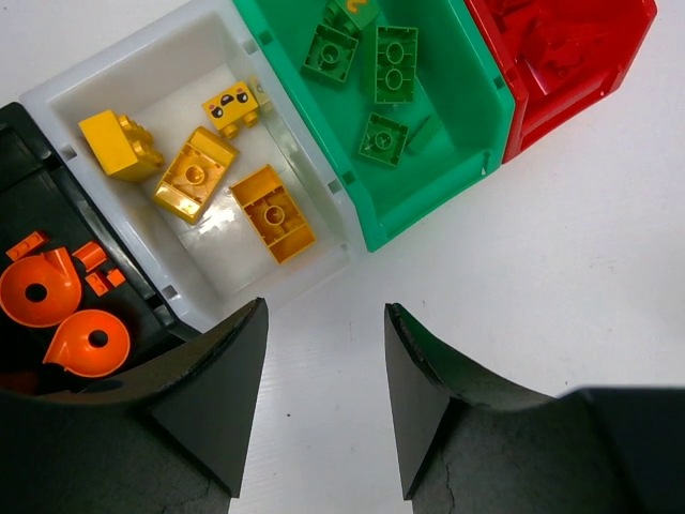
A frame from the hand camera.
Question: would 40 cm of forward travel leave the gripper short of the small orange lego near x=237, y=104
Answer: nope

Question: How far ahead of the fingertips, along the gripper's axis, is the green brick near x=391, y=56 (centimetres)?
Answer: about 20.1 cm

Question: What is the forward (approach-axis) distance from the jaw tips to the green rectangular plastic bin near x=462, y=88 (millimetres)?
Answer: about 189 mm

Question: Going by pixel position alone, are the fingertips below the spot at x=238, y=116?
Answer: yep

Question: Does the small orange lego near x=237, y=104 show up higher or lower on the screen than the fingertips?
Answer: higher

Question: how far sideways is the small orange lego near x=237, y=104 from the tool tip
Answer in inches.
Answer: 2.5 in left

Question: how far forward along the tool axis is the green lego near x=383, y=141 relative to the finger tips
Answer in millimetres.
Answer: about 183 mm

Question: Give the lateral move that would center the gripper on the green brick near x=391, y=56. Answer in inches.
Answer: 1.4 in right

